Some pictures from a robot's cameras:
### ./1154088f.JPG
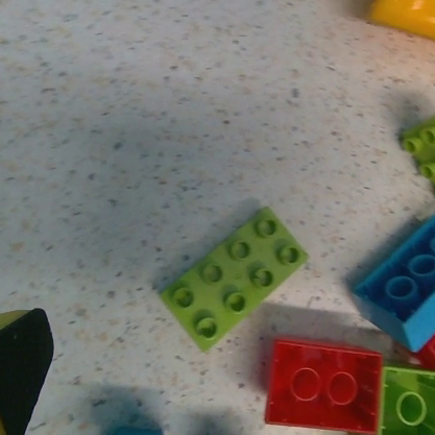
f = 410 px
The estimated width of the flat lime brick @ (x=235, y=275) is 3.1 cm.
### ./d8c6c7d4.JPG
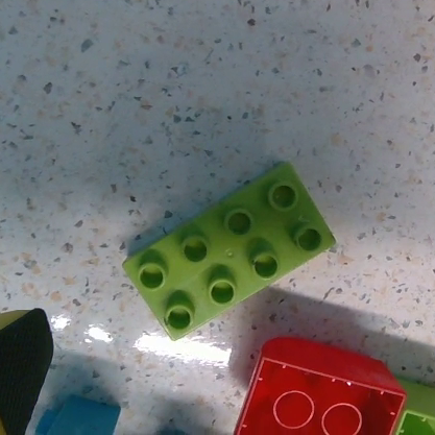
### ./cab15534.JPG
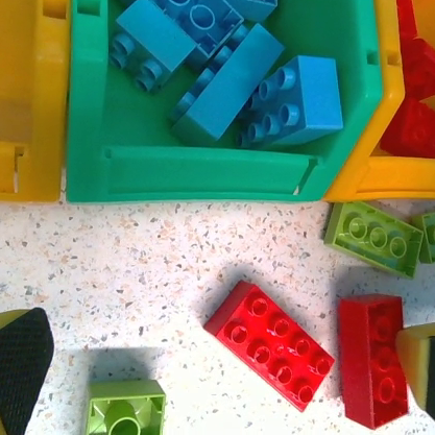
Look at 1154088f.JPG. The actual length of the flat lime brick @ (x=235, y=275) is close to 6.3 cm.
